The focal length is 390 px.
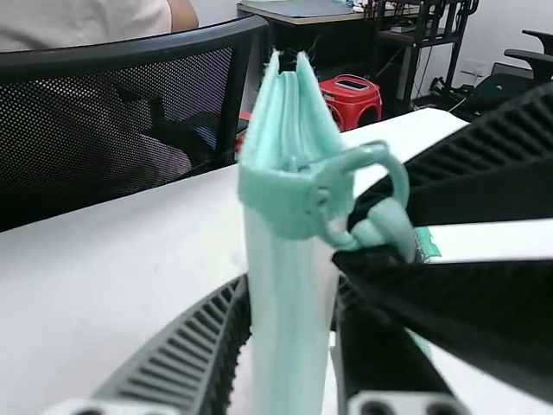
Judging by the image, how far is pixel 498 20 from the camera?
2.337m

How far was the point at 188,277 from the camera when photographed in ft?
1.108

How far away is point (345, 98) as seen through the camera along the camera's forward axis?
1924 millimetres

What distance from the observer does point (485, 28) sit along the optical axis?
242.0 centimetres

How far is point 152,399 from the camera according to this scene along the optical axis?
80 millimetres

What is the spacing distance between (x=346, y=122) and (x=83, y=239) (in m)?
1.733

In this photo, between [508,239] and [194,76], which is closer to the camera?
[508,239]

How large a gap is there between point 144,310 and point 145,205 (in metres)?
0.148

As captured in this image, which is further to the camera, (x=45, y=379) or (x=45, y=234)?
(x=45, y=234)

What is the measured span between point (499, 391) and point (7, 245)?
0.451 metres

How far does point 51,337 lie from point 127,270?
0.254 feet

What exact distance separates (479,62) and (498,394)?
2.714 m

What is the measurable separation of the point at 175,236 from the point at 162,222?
29mm

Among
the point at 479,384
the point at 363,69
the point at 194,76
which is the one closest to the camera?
the point at 479,384

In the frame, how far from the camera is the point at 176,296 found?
0.323 metres

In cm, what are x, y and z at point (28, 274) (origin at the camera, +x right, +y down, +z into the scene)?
(-22.7, 5.8, 35.7)

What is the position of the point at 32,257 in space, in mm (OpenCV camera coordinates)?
(-235, 45, 375)

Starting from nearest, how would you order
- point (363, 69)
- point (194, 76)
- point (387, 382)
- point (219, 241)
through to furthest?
point (387, 382) < point (219, 241) < point (194, 76) < point (363, 69)

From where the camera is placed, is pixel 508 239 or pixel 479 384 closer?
pixel 479 384

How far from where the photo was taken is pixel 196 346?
0.095 m

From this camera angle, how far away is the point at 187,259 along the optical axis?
1.168ft

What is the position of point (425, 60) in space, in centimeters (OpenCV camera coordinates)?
(95.1, -96.6, 252.0)

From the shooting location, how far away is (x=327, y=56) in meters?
2.393
